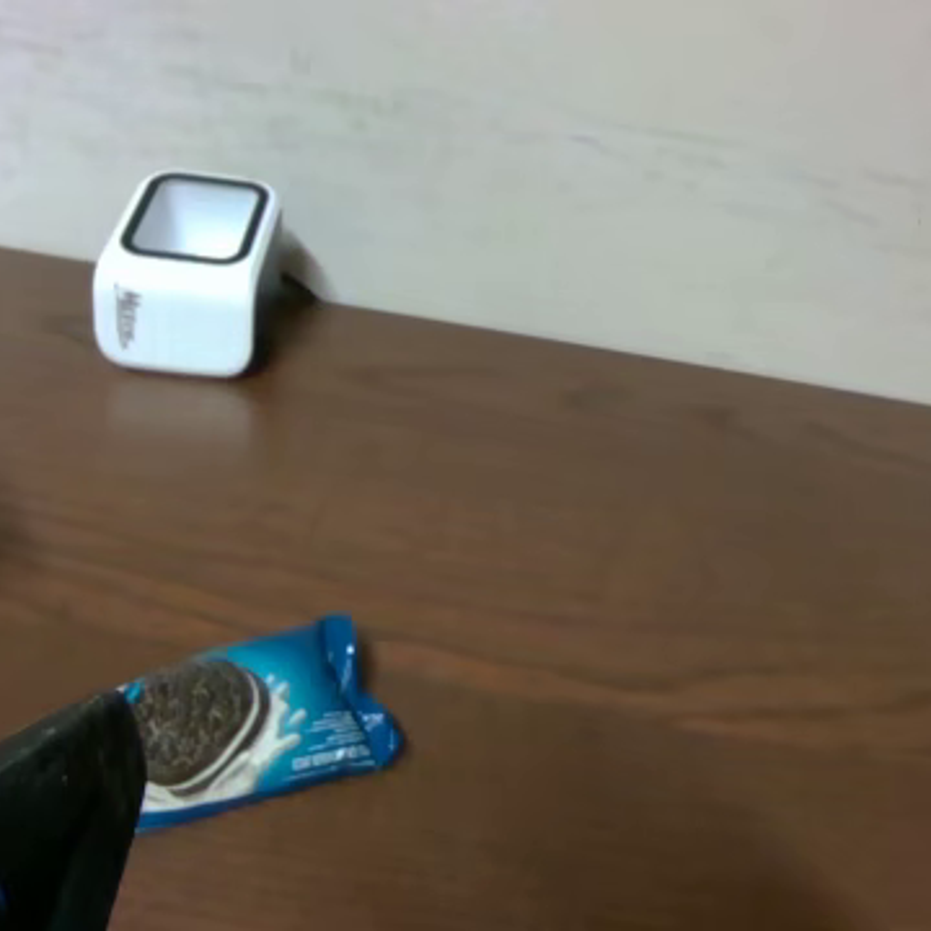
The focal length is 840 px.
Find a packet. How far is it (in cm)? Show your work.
Position in the image: (257, 715)
Endpoints: (232, 648), (273, 795)
Size in the image = sqrt((273 - 232)^2 + (795 - 648)^2) = 153 px
Real size ≈ 4.7 cm
Depth = focal length * real size / size in the image = 840 * 4.7 / 153 = 25.8 cm
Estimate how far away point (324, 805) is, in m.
0.267
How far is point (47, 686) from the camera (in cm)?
28.9
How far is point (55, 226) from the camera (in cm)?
59.6
